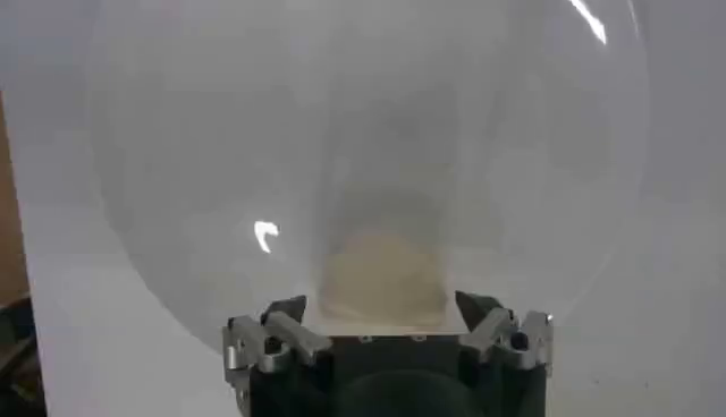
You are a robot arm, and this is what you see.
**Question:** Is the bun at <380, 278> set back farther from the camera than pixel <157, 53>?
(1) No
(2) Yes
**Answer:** (2)

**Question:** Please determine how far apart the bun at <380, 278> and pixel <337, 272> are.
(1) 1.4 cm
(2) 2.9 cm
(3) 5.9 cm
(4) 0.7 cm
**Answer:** (2)

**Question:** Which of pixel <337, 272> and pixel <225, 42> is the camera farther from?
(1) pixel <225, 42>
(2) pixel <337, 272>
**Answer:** (2)

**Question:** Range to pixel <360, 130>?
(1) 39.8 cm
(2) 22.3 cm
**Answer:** (2)

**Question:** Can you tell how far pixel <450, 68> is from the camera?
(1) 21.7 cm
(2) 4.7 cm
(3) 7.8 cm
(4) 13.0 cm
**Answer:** (1)

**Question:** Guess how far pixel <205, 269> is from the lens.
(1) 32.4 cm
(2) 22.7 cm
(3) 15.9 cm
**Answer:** (2)

